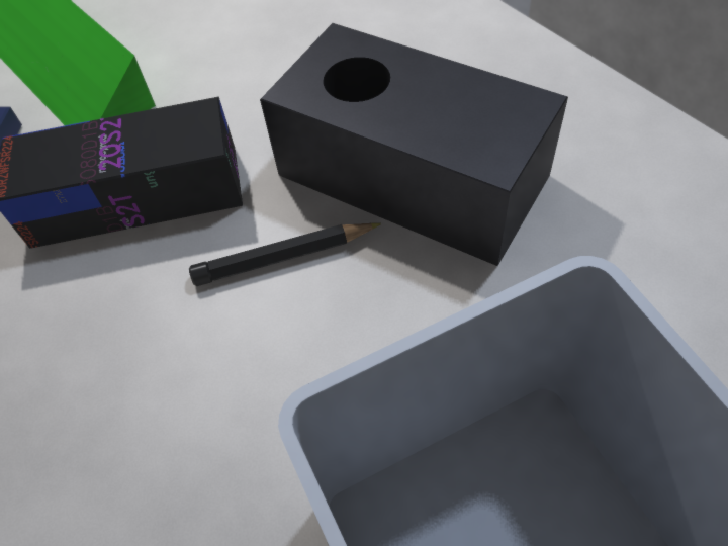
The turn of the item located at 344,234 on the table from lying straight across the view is 17°.
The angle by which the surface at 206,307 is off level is 0°.
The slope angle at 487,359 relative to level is 90°.
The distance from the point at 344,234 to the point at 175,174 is 0.08 m.
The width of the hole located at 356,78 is 0.03 m.
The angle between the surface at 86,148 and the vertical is 90°.
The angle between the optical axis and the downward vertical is 35°.
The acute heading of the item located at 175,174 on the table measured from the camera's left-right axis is 12°.
